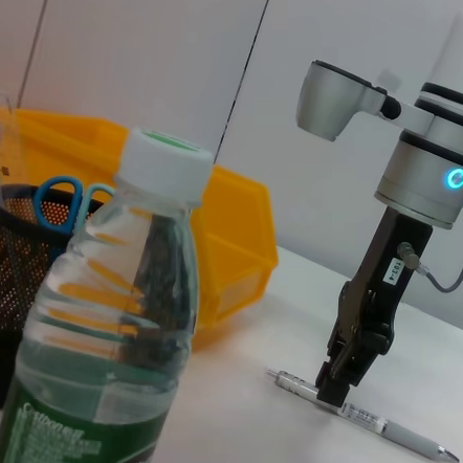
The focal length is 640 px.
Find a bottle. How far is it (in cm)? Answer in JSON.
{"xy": [105, 347], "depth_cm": 21.4}
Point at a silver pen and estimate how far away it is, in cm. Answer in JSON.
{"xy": [380, 425], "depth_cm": 46.8}
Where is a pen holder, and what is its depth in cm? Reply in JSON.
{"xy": [17, 251], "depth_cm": 32.7}
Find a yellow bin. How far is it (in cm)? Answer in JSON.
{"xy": [80, 147], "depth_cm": 46.7}
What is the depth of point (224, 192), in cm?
56.9
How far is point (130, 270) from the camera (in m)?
0.22
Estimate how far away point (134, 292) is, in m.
0.22
